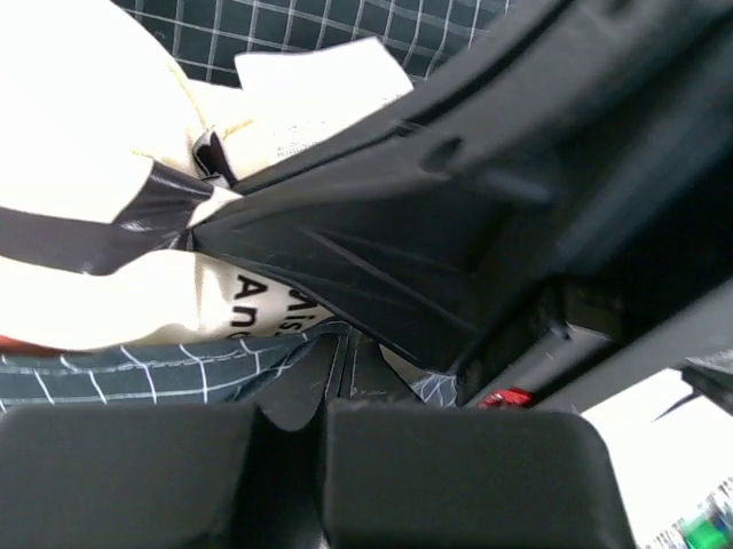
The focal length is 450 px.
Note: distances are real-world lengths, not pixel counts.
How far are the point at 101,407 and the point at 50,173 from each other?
3.23 inches

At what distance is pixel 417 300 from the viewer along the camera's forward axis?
105 mm

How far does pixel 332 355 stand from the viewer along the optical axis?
107 mm

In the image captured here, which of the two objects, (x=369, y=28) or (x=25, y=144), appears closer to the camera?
(x=25, y=144)

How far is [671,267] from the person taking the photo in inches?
2.88

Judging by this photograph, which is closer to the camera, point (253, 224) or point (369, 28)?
point (253, 224)

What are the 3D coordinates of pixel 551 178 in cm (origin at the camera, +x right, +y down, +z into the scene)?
(3.0, -1.6, 7.3)

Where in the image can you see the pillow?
(92,137)

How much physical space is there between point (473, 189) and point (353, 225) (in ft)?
0.09

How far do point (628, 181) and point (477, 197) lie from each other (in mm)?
24

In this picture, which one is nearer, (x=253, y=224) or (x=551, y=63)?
(x=551, y=63)

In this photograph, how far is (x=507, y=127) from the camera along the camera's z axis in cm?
7.0

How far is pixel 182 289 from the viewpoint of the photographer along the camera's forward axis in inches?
4.38

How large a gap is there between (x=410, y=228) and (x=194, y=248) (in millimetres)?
54

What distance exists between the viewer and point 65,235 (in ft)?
0.31

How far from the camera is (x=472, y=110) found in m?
0.08

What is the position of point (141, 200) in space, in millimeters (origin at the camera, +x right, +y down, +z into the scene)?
(-50, -17, 99)

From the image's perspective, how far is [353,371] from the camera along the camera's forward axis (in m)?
0.10
